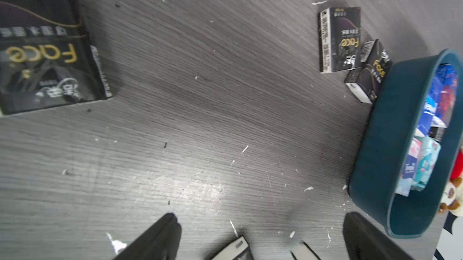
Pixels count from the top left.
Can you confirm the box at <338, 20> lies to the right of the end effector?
yes

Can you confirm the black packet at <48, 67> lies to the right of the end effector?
no

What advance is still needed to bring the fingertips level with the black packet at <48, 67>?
3.9 cm

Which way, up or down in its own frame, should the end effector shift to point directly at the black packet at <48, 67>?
up

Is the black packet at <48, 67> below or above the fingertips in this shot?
above

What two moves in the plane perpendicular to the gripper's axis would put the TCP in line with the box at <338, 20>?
right by 8.6 cm / up by 9.3 cm

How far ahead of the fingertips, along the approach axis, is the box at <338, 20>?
15.4 cm

